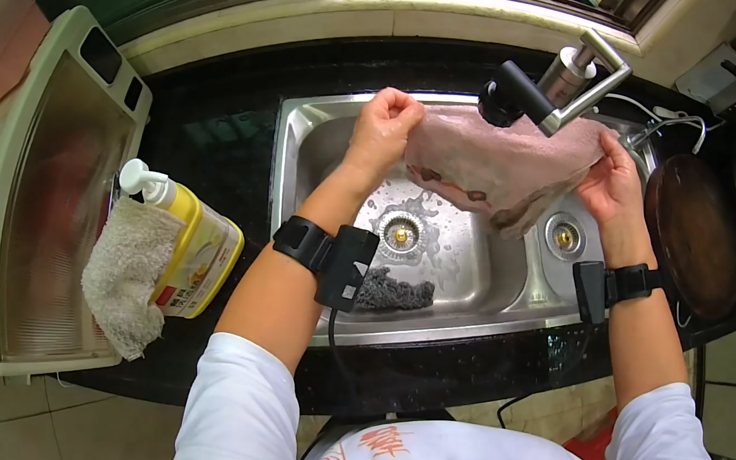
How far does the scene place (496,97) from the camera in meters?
0.290

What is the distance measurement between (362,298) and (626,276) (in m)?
0.441

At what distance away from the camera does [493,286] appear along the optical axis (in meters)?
0.594

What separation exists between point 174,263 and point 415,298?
0.443 m

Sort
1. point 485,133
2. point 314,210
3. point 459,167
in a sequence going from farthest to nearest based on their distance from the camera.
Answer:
point 459,167 > point 485,133 > point 314,210

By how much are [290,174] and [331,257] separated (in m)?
0.278

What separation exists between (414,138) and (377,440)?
318 millimetres

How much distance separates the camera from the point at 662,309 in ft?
0.813

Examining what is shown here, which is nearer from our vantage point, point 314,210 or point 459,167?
point 314,210

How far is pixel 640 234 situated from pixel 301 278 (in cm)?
34.9

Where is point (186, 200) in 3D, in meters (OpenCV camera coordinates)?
(-0.184, -0.033, 0.308)

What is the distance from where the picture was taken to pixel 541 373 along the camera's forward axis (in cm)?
41.6

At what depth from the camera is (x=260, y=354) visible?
0.251 m

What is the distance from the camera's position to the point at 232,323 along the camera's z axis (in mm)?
263

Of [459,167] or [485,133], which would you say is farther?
[459,167]

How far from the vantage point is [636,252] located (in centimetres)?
27.7

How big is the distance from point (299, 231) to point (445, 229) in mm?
453

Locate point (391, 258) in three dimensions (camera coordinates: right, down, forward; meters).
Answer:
(0.046, 0.057, 0.670)

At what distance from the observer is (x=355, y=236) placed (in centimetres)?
27.7

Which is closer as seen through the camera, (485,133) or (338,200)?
(338,200)

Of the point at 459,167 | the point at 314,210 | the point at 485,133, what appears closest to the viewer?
the point at 314,210

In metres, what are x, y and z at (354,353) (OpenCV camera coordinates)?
(-0.021, 0.165, 0.436)

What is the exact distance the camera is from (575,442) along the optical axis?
1026mm
